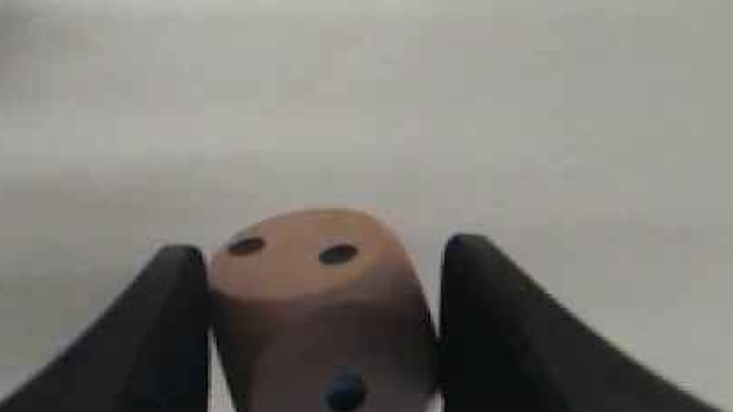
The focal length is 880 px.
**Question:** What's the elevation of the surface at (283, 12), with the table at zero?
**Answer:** about 0.0 inches

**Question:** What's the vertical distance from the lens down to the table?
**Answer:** about 9.2 inches

